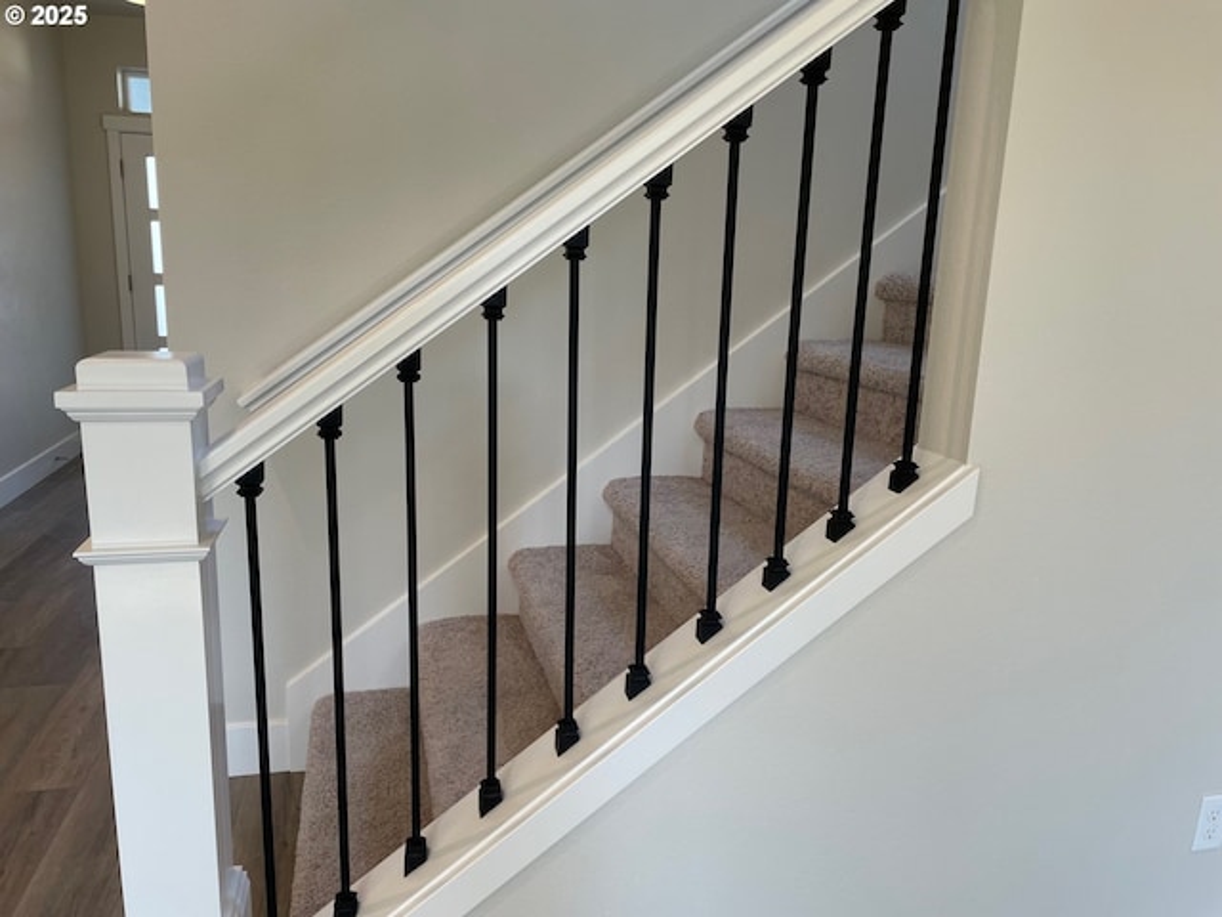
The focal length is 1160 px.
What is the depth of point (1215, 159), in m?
1.77
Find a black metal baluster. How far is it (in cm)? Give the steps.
Location: (795, 310)
Endpoints: (772, 589), (821, 54)
Apparent span = sqrt((821 - 772)^2 + (589 - 54)^2) = 537 px
True span ≈ 81.4 cm
Distance = focal length * true span / apparent span = 1160 * 81.4 / 537 = 175.8 cm
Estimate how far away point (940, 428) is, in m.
1.84
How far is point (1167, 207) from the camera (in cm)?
177.3
